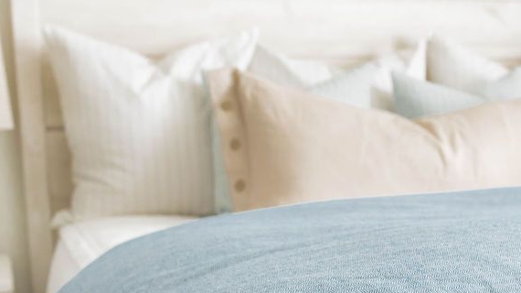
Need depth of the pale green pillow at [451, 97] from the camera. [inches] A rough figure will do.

137

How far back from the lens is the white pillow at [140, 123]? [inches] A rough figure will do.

133

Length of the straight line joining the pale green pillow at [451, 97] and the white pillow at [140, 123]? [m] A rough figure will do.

0.79

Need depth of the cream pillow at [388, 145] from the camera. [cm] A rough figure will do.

318

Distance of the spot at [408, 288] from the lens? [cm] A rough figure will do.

201

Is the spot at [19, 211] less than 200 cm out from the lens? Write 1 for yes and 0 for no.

0

